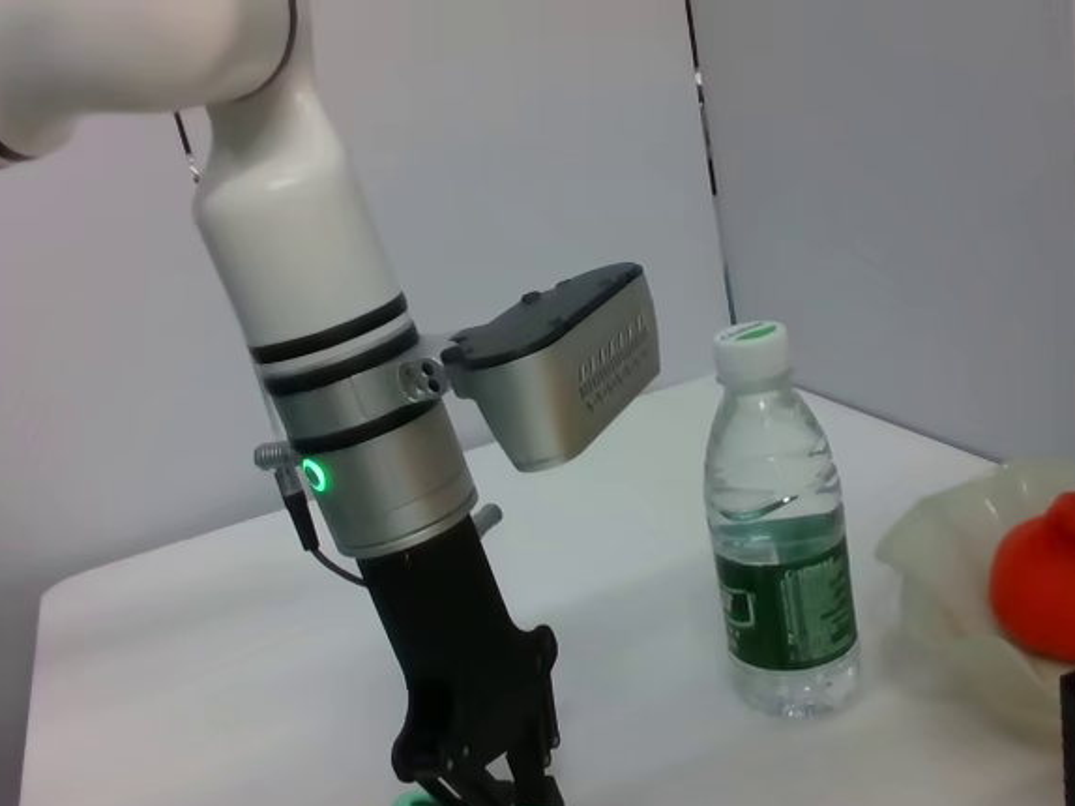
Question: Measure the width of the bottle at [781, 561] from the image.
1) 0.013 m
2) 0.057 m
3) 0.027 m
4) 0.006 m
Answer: 2

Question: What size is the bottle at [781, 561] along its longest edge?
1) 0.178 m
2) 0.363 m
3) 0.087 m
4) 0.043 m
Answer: 1

